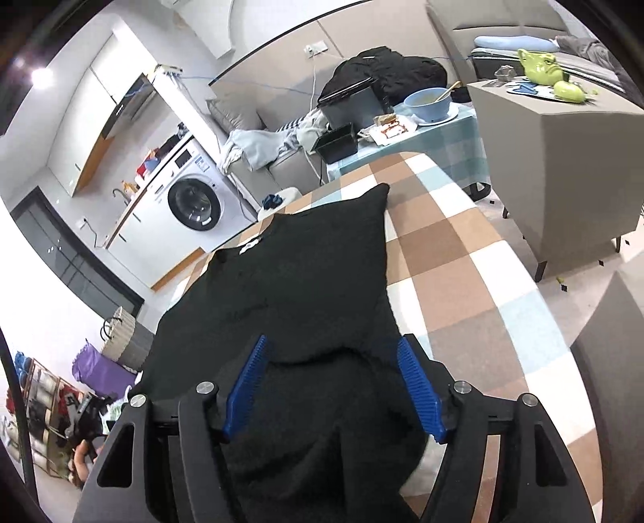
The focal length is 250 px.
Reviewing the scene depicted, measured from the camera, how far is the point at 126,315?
1.252 metres

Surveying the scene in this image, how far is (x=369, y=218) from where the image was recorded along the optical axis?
1.139ft

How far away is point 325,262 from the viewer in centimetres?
33.7

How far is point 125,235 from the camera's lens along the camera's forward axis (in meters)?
2.141

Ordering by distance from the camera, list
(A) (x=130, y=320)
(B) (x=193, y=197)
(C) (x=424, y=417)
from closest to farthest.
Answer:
(C) (x=424, y=417) → (A) (x=130, y=320) → (B) (x=193, y=197)

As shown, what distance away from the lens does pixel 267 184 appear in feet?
5.175

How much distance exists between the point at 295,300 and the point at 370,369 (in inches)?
5.87

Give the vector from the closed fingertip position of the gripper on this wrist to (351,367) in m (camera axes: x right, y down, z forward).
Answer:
(0.018, 0.046, 0.089)

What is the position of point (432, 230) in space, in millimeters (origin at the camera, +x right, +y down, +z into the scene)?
(122, -57, 277)

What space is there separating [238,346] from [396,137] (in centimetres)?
80.7

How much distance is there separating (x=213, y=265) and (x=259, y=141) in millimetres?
1291

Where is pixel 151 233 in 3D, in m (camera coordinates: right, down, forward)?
(-1.945, -0.483, 2.125)

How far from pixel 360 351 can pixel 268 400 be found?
114mm

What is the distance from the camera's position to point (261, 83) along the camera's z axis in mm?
1752

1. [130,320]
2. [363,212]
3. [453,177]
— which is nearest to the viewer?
[363,212]

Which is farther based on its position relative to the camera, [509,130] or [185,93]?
[185,93]

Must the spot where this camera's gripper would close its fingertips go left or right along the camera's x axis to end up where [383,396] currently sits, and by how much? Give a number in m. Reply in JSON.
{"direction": "right", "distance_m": 0.042}

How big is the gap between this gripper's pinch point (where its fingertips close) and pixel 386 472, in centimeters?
11.0

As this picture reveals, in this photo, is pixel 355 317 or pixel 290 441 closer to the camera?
pixel 290 441

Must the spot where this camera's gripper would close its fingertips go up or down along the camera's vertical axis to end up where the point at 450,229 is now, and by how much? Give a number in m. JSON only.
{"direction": "up", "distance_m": 0.093}

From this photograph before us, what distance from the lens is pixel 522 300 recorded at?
0.546 ft

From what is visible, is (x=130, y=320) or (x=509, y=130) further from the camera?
(x=130, y=320)

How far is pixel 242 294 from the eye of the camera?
400 mm

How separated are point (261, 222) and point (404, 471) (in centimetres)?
57.5

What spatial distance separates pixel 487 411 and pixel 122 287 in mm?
3631

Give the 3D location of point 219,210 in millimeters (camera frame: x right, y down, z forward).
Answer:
(-927, -559, 1855)

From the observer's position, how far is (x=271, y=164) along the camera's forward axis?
1.514m
